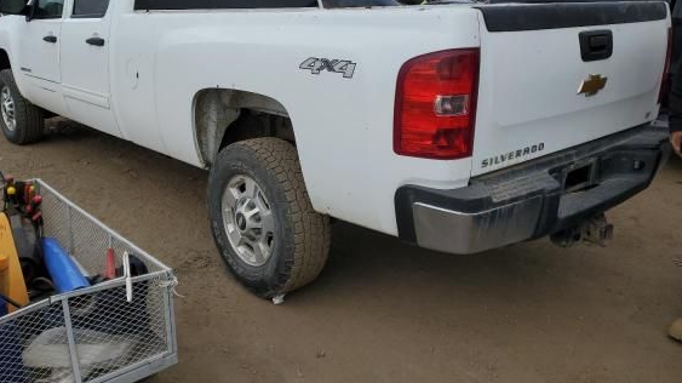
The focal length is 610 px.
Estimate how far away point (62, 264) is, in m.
2.617
